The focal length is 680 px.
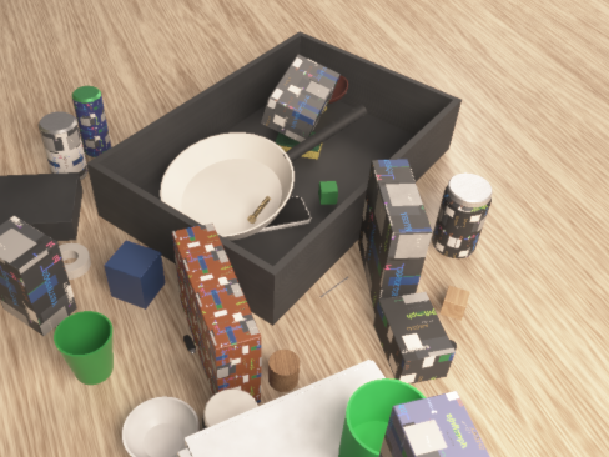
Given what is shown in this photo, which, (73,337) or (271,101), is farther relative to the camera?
(271,101)

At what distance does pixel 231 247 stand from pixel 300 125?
1.171ft

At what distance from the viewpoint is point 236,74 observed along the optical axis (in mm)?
1364

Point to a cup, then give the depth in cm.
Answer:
(86,340), 98.8 cm

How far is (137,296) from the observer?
1.060m

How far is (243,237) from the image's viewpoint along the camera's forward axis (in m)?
1.201

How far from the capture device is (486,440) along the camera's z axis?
0.943m

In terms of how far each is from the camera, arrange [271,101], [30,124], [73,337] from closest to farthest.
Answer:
[73,337] → [271,101] → [30,124]

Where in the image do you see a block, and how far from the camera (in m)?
(454, 302), 1.076 m

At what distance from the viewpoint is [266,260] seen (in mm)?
1165

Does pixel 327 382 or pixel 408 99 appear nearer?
pixel 327 382

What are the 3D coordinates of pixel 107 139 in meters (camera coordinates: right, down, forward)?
(-0.383, -0.174, 1.331)

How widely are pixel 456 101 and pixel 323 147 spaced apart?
0.278m

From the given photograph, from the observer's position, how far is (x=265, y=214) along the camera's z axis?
1.207m

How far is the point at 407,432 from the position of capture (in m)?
0.459

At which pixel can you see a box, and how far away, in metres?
(217, 312), 0.880 metres

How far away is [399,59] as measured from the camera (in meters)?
1.677

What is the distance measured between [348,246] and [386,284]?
169mm

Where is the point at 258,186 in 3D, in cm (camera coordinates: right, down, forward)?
(-8.4, -7.6, 124.6)

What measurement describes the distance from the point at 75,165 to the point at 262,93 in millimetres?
431
